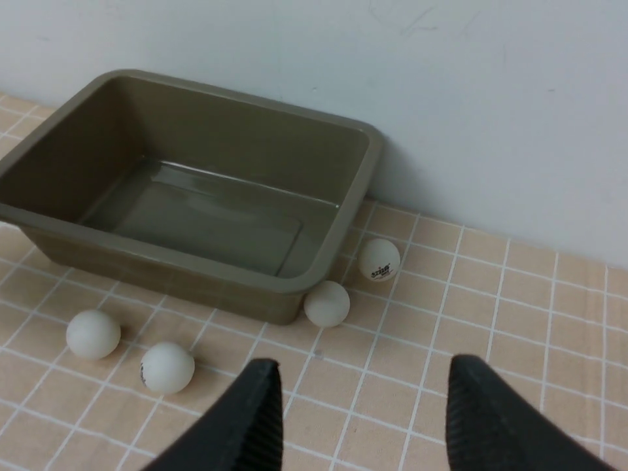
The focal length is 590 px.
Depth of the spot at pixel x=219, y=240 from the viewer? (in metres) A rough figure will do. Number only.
0.59

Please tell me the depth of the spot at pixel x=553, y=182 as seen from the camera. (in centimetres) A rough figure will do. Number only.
54

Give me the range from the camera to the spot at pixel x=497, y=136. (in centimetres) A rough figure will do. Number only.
53

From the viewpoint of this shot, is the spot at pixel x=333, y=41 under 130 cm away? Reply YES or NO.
YES

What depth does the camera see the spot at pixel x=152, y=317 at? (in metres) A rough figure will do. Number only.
0.52

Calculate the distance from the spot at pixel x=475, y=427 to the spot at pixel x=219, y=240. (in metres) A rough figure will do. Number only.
0.51

